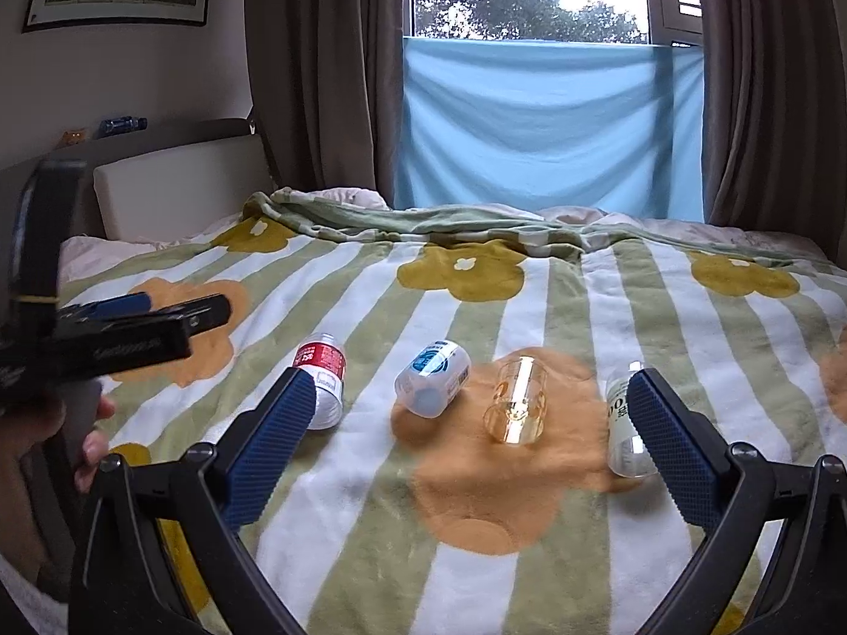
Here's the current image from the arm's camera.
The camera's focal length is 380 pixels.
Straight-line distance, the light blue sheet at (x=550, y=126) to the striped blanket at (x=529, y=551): 118.1 centimetres.
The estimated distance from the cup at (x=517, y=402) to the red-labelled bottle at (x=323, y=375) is 20.1 centimetres.
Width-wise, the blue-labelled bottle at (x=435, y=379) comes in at 6.0 centimetres.
